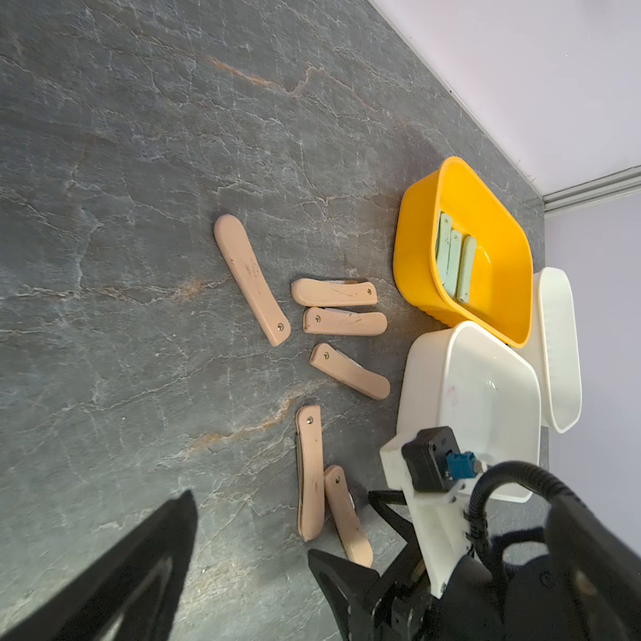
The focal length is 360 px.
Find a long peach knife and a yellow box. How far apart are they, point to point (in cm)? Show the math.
Long peach knife: at (228, 230), depth ≈ 26.5 cm
Yellow box: at (453, 192), depth ≈ 44.6 cm
Offset in the image plane ≈ 22.8 cm
Depth offset = 44.6 - 26.5 = 18.1 cm
Total distance = sqrt(offset in the image plane^2 + depth offset^2) = sqrt(22.8^2 + 18.1^2) = 29.1 cm
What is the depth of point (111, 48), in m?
0.231
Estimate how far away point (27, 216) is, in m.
0.196
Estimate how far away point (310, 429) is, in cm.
30.5
